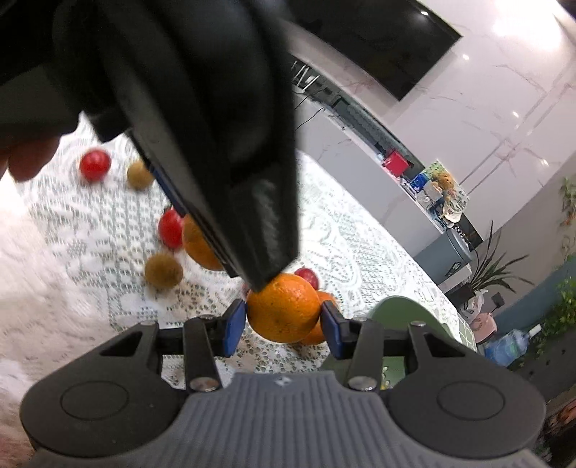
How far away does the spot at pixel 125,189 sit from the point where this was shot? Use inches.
8.5 inches
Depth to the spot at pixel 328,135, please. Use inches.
62.4 inches
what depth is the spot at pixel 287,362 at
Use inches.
8.3 inches
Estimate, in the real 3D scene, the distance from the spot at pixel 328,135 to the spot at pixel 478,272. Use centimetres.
149.8 centimetres
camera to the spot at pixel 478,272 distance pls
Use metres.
1.652 metres
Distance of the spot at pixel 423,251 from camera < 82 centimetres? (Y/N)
N
